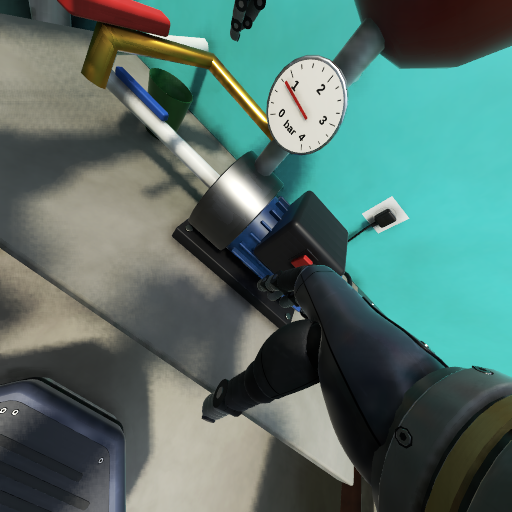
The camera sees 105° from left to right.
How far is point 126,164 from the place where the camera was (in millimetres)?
350

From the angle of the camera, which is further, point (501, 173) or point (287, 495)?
point (287, 495)

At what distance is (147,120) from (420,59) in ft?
1.059

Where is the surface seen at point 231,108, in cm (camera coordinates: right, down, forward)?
(-6.3, -37.7, 49.5)

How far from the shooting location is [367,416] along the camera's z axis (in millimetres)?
57

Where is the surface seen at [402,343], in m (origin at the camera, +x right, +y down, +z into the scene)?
(0.051, 0.030, 0.067)

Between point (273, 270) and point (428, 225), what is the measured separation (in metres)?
0.467

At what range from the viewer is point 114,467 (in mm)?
357

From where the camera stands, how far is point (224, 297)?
355 mm

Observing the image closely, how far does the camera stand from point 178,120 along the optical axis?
1.292ft

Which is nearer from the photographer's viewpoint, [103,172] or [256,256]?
[256,256]

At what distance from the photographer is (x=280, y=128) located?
0.188 metres

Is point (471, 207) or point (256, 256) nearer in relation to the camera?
point (256, 256)

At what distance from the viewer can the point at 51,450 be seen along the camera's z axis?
32.4cm

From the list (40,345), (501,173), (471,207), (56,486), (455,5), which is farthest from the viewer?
(40,345)

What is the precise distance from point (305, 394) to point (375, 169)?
514 millimetres

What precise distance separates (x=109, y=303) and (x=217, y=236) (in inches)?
6.48

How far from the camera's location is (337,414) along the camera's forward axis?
0.067 metres

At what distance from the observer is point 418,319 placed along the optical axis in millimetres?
684

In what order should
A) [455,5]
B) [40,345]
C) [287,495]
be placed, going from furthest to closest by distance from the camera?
[287,495] → [40,345] → [455,5]

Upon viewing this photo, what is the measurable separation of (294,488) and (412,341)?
1.116 metres

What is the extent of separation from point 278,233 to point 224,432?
2.665ft

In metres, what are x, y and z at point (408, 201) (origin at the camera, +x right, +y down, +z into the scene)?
(0.373, -0.133, 0.474)
